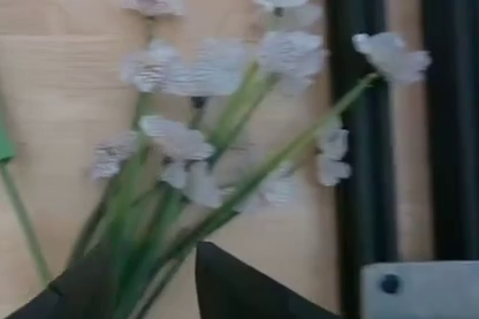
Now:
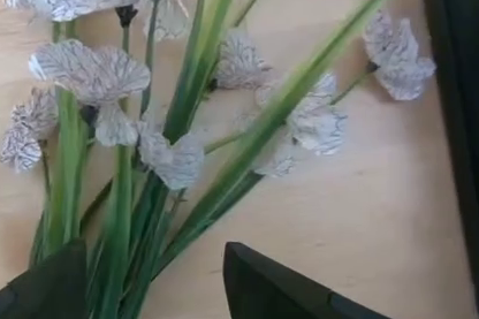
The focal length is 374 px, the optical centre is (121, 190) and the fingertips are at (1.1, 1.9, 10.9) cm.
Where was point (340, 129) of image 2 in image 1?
[288, 192]
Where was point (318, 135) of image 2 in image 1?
[275, 193]
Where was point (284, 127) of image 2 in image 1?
[257, 183]
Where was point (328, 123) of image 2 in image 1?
[282, 187]
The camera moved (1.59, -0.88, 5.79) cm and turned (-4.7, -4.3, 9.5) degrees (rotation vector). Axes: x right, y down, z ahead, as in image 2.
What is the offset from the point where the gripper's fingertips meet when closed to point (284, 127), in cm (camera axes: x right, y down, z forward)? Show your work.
In image 1: (257, 183)
Lens distortion: small
Without the rotation = (257, 183) rotated by (4.7, 4.3, -9.5) degrees = (285, 126)
Parallax in x = 285 - 284 = 1 px, too small to triangulate
Depth ≈ 12.7 cm
Right of the camera = (x - centre x) * depth / focal length = (284 - 121) * 12.7 / 374 = 5.5 cm
Down from the camera = (y - centre y) * depth / focal length = (127 - 190) * 12.7 / 374 = -2.1 cm
From the fingertips = (right, down, depth) - fingertips = (5.5, -2.1, 12.7) - (1.1, 1.9, 10.9) = (4.4, -4.0, 1.8) cm
Between the fingers? no
